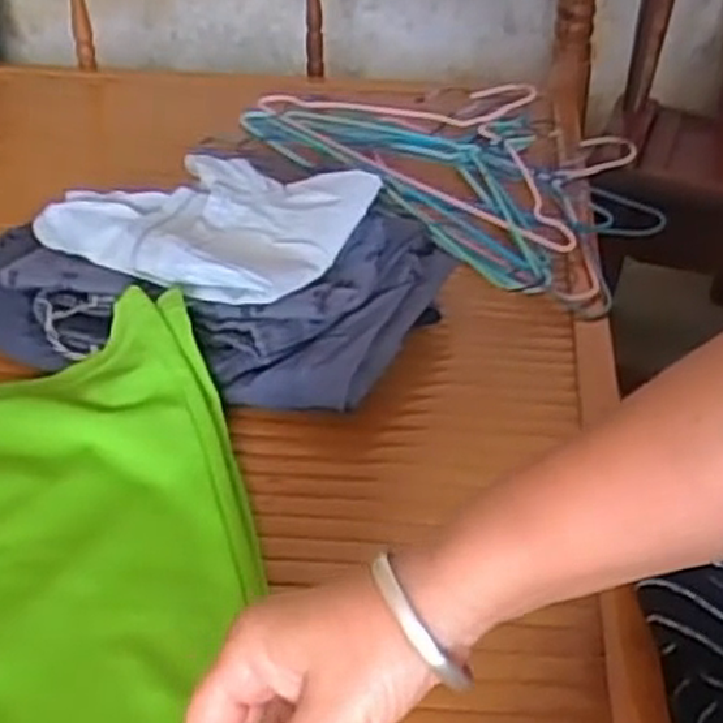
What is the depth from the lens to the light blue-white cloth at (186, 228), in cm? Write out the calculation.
Opposite edges: (40, 211), (345, 246)
Physical span across the line of sight: about 21.4 cm
Span in pixels = sqrt((345 - 40)^2 + (246 - 211)^2) = 307 px
Focal length: about 1010 px
Depth = focal length * physical span / span in pixels = 1010 * 21.4 / 307 = 70.4 cm
